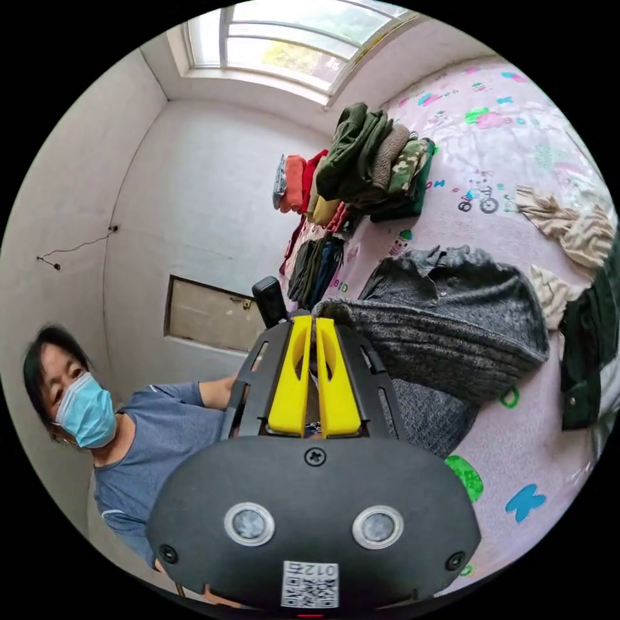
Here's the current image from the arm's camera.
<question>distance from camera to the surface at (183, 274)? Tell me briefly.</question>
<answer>From the viewpoint of this photo, the surface at (183, 274) is 221.9 centimetres away.</answer>
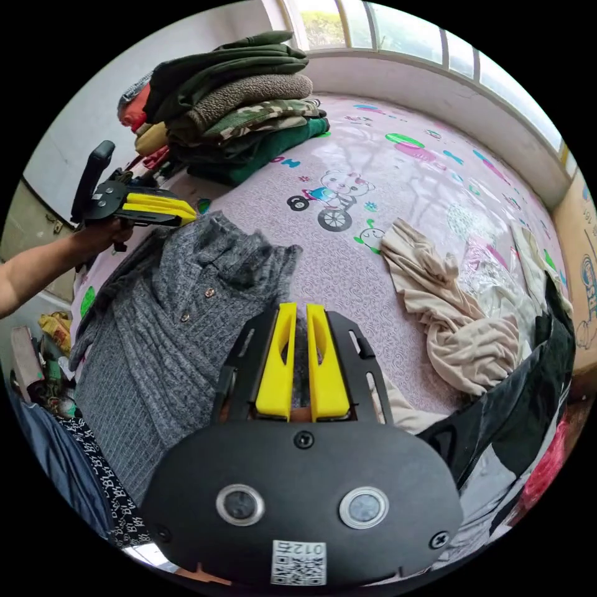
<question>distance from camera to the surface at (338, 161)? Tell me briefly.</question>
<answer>From the viewpoint of this photo, the surface at (338, 161) is 38.0 centimetres away.</answer>
